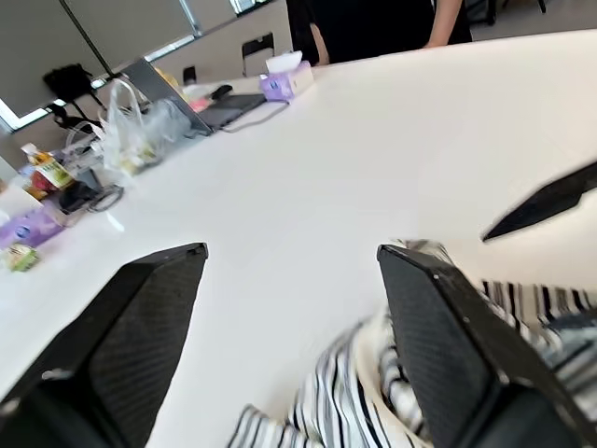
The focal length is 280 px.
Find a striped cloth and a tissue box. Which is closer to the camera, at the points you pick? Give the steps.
Striped cloth: pixel (357, 401), depth ~ 17.8 cm
Tissue box: pixel (284, 86), depth ~ 75.2 cm
Depths: 17.8 < 75.2
Closer to the camera: striped cloth
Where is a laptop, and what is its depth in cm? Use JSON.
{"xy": [147, 75], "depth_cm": 72.2}
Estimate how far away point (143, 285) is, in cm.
6.5
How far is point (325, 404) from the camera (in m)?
0.189
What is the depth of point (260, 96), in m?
0.857
